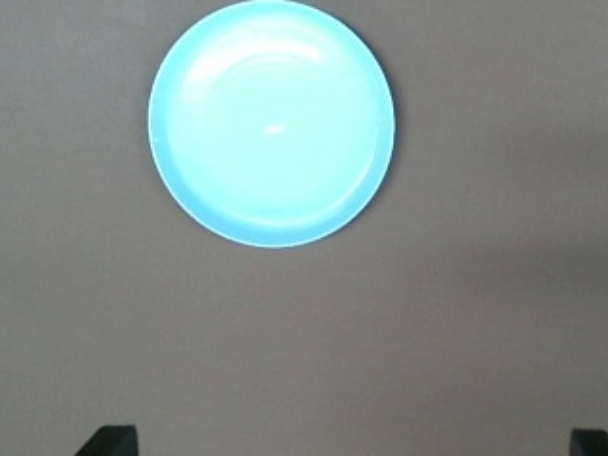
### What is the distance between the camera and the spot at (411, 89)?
54.9 centimeters

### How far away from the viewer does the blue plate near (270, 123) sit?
56.3 centimeters

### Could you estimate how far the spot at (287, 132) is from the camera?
56.3 centimeters

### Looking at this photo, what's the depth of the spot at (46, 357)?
63.2 centimeters

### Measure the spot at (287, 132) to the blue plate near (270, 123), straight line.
1.5 centimeters

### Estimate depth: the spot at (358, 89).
54.7 centimeters

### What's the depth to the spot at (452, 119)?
54.9 centimeters

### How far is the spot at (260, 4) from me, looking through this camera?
54.0 centimeters

